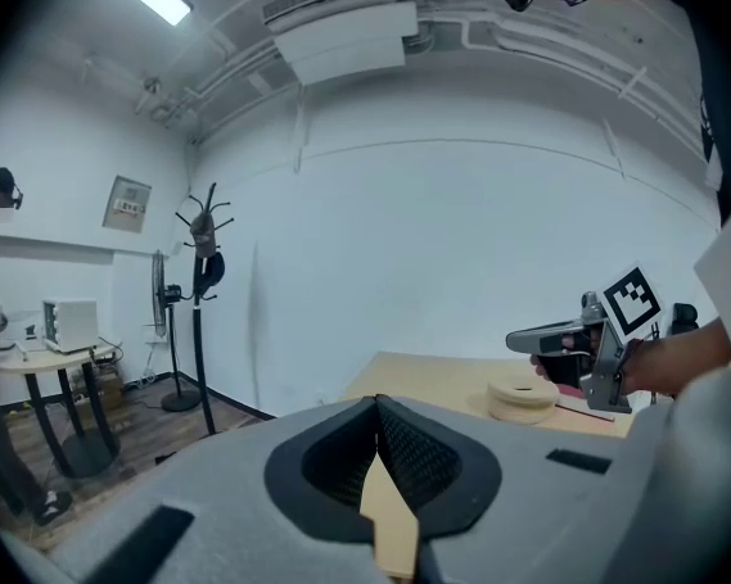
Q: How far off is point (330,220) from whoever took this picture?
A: 48.0 inches
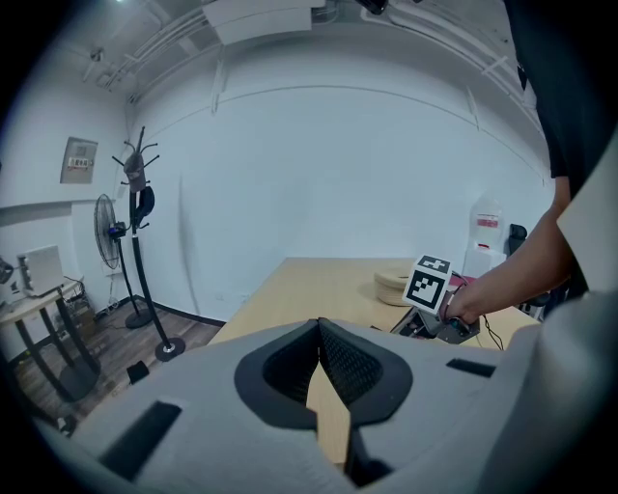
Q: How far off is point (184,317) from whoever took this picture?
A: 48.2 inches
